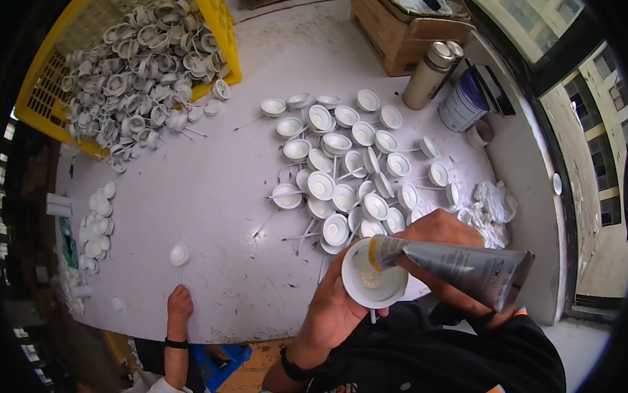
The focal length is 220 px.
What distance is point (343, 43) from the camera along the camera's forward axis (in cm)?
64.5

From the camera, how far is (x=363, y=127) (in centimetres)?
57.0

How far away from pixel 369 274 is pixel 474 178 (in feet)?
1.93

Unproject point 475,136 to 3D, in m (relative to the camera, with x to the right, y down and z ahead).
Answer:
(0.515, -0.187, 0.524)

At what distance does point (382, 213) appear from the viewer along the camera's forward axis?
495 mm

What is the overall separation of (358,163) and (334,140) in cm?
9.0

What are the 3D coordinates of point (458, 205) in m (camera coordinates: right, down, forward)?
(0.428, 0.030, 0.532)

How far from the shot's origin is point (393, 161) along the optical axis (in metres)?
0.54

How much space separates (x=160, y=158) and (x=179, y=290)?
1.441ft

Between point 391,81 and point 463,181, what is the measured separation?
401 mm

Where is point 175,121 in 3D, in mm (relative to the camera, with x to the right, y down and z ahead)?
(-444, -237, 555)

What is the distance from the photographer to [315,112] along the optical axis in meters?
0.54

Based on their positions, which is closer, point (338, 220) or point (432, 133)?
point (338, 220)

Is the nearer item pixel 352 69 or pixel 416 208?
pixel 416 208

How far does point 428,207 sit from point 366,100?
356 millimetres

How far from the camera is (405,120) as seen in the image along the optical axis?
1.919 ft

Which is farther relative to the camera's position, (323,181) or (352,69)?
(352,69)

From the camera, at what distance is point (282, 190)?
1.724 feet

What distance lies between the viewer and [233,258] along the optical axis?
0.54 metres

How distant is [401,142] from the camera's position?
568mm

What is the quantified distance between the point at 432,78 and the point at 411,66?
166 millimetres
